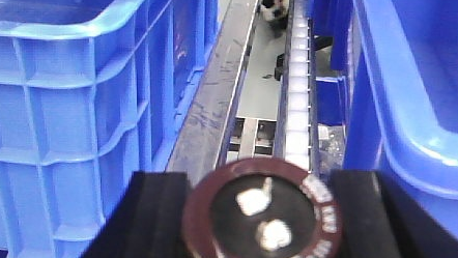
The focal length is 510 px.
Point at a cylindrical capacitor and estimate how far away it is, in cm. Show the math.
Pixel: (261, 223)
Opposite edges: (185, 246), (339, 246)
Apparent size = 339 − 185 = 154 px
True size ≈ 2.5 cm
Distance = focal length × true size / apparent size = 510 × 2.5 / 154 = 8.3 cm
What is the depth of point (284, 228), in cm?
8.7
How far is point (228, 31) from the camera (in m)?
0.613
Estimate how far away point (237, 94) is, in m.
0.501
